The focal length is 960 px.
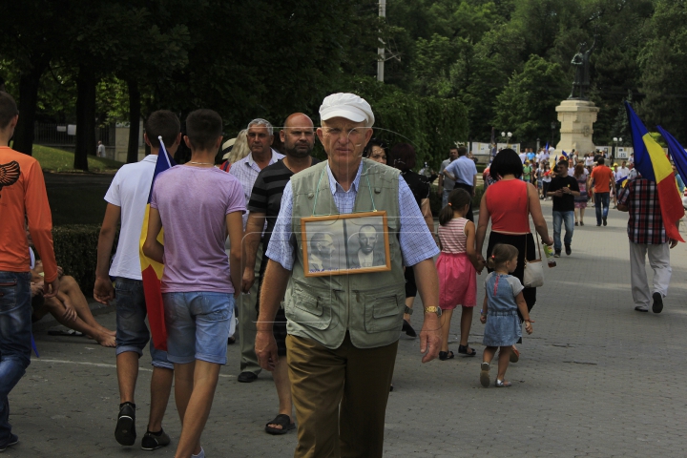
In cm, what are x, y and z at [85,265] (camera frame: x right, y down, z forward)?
(-285, 41, 1054)

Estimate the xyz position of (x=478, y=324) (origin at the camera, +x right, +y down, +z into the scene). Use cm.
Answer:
(146, 104, 1033)

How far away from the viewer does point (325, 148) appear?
3.94 m

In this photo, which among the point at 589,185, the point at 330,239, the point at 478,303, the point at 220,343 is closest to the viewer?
the point at 330,239

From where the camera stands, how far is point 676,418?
6.52 meters

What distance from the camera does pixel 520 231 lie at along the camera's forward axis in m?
8.12

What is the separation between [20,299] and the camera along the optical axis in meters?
5.25

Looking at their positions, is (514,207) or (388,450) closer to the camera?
(388,450)

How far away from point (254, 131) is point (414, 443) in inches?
92.7

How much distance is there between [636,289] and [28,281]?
27.1 ft

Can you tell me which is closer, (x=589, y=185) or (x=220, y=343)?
(x=220, y=343)

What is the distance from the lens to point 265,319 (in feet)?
13.1

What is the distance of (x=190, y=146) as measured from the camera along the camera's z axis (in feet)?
16.7

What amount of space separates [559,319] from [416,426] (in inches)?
204

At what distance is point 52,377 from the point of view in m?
7.13

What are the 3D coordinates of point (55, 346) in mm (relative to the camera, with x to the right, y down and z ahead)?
(-2516, 1031, 8359)

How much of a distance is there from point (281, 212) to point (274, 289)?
33 cm

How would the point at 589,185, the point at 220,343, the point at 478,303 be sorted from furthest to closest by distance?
the point at 589,185 → the point at 478,303 → the point at 220,343

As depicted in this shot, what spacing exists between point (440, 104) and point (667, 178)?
1681 centimetres

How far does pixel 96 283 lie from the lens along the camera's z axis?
217 inches

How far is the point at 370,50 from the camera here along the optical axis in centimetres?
2898

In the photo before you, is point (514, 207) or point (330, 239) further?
point (514, 207)

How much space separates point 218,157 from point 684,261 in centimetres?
1093
